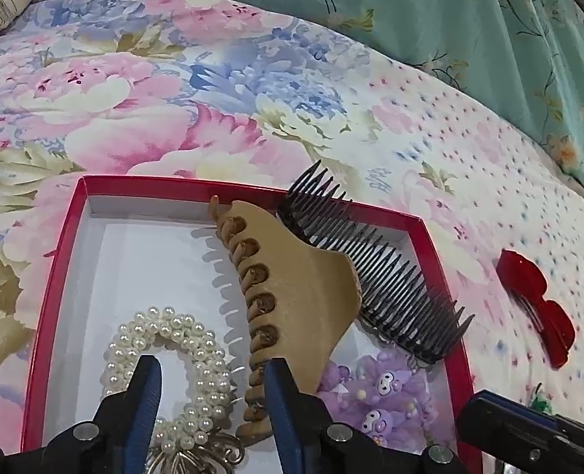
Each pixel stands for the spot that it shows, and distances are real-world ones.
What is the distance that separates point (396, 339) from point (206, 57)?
0.965ft

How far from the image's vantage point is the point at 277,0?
334mm

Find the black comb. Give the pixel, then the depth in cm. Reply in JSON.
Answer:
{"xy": [387, 268], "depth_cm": 20.2}

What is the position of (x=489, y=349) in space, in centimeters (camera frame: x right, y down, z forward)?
(15.7, 7.8, 22.7)

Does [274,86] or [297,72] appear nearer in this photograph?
[274,86]

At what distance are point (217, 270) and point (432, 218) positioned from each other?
19.7cm

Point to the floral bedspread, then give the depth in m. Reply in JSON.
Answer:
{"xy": [172, 93], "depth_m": 0.254}

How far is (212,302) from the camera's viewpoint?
166 mm

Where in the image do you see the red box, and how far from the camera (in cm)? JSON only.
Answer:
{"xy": [57, 268], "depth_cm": 12.5}

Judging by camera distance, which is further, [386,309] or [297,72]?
[297,72]

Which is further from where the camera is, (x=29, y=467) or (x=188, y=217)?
(x=188, y=217)

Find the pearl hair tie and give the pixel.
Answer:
(172, 327)

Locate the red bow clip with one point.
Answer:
(536, 302)

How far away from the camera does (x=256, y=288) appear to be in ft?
0.500

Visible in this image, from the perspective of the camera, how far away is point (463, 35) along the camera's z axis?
1.217ft

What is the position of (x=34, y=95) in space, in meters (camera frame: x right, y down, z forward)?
(-0.201, -0.127, 0.213)

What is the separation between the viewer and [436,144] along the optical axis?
1.233ft

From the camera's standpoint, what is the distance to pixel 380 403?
0.146 meters

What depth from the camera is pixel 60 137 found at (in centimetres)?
19.5

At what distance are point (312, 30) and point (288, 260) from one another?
297mm

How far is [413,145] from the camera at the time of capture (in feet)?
1.137

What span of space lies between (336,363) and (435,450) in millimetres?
104
